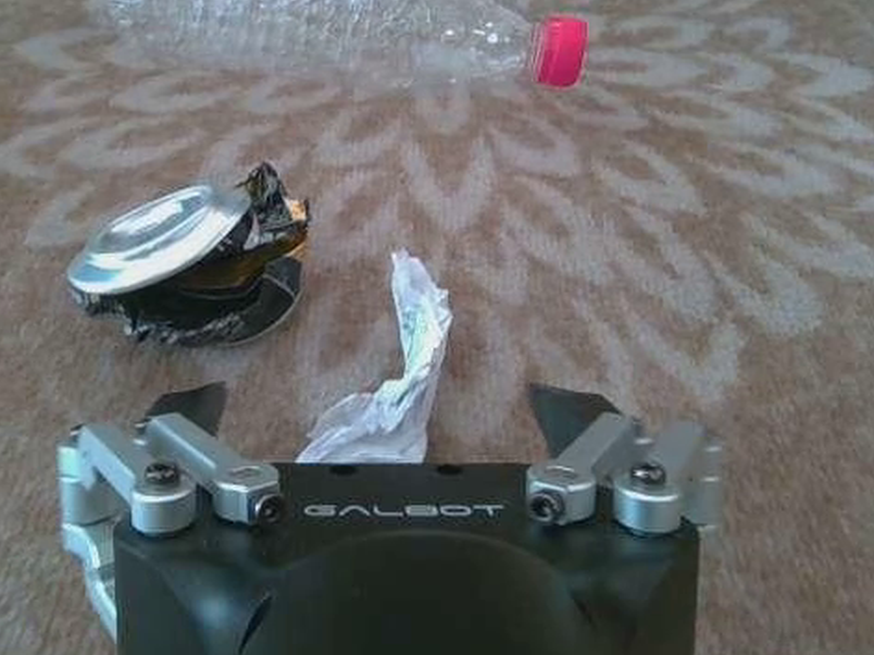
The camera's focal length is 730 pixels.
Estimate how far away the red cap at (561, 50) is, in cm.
32.8
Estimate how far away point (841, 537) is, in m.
0.21
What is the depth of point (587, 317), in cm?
27.2
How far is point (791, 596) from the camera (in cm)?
20.1
